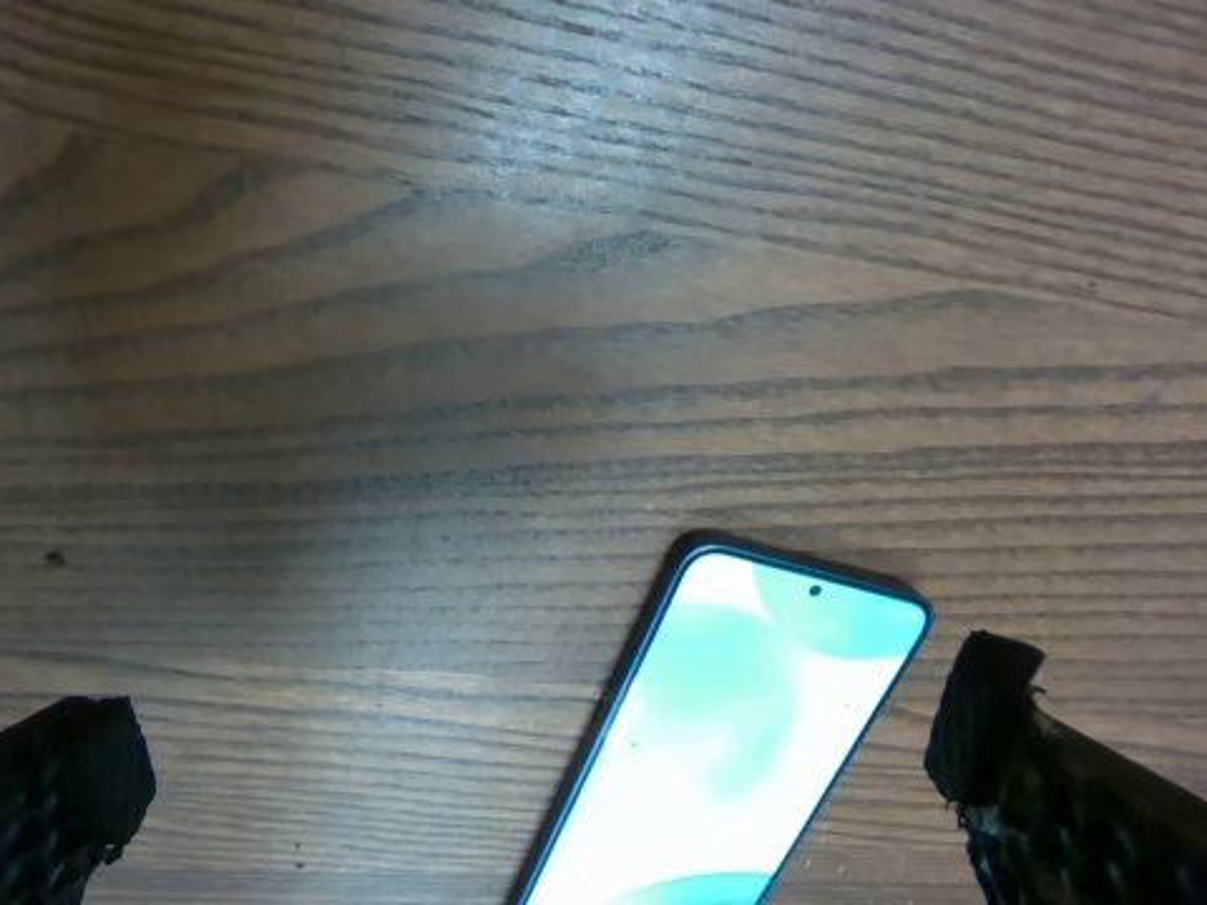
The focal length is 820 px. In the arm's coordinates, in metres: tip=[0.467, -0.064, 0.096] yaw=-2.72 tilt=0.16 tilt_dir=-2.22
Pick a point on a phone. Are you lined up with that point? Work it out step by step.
Phone: at (775, 639)
Spot straight below the gripper: (447, 439)
Gap right in the image ≈ 0.084 m
Gap up in the image ≈ -0.056 m
Image right, in the arm's axes = (cos(yaw), sin(yaw)) = (cos(-2.72), sin(-2.72)) = (-0.912, -0.409)
Image up, in the arm's axes = (-sin(yaw), cos(yaw)) = (0.409, -0.912)
Move = gap right × image right + gap up × image up = 0.084 × (-0.912, -0.409) + (-0.056) × (0.409, -0.912) = (-0.100, 0.017) m
New position = tip + move = (0.467, -0.064) + (-0.100, 0.017) = (0.367, -0.047) m
Length of the move = √((-0.100)² + 0.017²) = 0.101 m
Lined up (within 0.02 m)? 0.101 ≥ 0.02, so no
